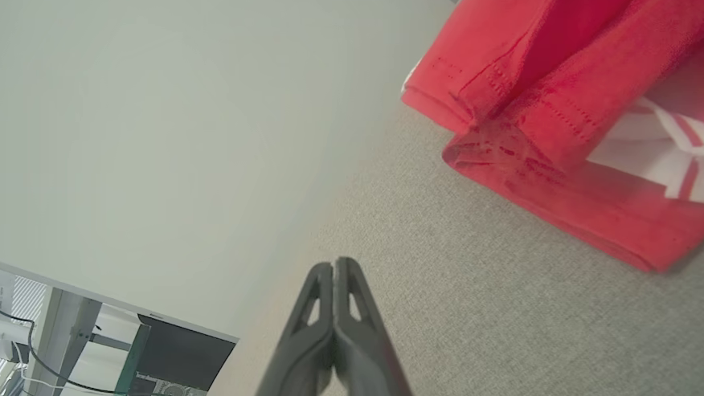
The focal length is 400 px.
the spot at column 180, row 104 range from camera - 77.7 centimetres
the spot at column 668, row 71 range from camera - 14.3 centimetres
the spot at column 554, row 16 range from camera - 16.0 centimetres
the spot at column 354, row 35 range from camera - 75.8 centimetres
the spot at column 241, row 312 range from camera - 105.0 centimetres
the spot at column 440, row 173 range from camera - 29.9 centimetres
